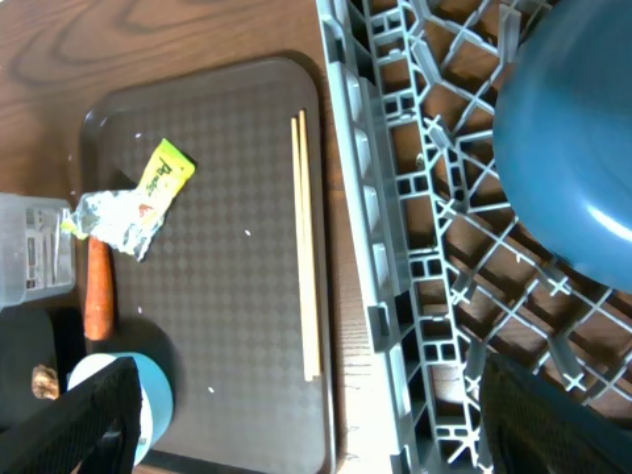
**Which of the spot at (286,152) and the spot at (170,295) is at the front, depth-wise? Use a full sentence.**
Of the spot at (286,152) and the spot at (170,295), the camera is closer to the spot at (286,152).

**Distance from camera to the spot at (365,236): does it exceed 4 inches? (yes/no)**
yes

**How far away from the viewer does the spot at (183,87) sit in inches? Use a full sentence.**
Looking through the camera, the spot at (183,87) is about 17.4 inches away.

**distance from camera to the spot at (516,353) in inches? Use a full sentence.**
From the viewpoint of this photo, the spot at (516,353) is 12.8 inches away.

